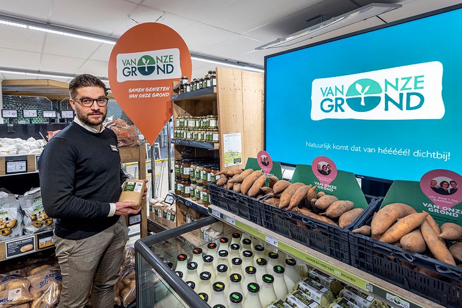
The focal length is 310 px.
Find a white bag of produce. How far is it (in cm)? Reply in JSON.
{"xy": [35, 213], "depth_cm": 168.0}
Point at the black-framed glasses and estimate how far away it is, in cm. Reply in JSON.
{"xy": [91, 101], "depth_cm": 146.4}
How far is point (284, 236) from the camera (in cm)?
100.4
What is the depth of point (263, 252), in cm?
127.4
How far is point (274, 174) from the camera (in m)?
1.156
